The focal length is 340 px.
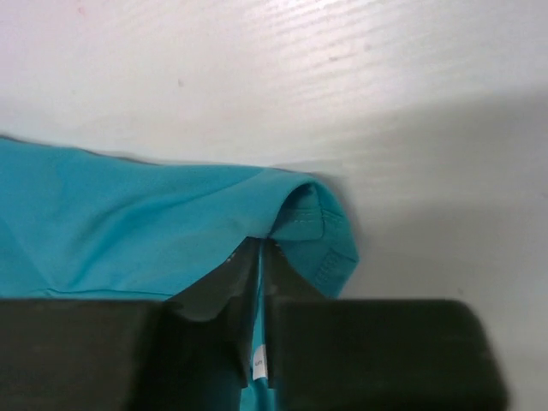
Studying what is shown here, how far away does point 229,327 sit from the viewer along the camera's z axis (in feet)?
0.228

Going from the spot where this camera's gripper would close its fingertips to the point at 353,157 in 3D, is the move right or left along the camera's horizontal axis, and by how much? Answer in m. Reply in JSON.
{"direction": "right", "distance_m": 0.037}

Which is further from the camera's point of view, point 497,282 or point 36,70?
point 36,70

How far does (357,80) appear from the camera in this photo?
0.119 m

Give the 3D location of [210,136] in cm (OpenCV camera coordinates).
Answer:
(-2.9, -3.3, 15.1)

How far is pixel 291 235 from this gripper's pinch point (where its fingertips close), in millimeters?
17

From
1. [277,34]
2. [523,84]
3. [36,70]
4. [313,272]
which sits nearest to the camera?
[523,84]

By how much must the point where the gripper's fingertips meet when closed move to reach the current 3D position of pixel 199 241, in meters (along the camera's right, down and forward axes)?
(-0.029, -0.002, 0.009)

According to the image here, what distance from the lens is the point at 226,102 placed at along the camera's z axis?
5.58 inches

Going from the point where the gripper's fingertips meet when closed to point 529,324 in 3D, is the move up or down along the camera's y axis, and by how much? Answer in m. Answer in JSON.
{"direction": "down", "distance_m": 0.028}

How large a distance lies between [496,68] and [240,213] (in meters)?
0.104

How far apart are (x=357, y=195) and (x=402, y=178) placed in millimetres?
18

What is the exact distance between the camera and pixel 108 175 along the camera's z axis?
0.171 metres

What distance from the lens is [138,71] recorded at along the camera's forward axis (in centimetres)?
15.2

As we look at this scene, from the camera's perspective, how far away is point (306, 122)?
13.2 cm

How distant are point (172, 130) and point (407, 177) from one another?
106 mm

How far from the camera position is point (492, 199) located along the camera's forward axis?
0.118 metres

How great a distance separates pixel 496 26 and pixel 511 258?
0.260 feet

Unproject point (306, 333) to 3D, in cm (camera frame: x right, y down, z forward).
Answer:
(0.3, 1.2, 3.3)

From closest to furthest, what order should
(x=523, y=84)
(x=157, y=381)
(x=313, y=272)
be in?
1. (x=157, y=381)
2. (x=523, y=84)
3. (x=313, y=272)

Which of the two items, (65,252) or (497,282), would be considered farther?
(65,252)

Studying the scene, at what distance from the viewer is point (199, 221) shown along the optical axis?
157 millimetres

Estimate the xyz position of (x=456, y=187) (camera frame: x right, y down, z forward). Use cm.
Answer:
(6.6, -0.9, 12.0)

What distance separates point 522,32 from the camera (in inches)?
3.84

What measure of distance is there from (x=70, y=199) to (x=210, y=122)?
98 millimetres

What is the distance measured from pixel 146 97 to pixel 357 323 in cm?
15.4

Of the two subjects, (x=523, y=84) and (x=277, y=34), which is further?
(x=277, y=34)
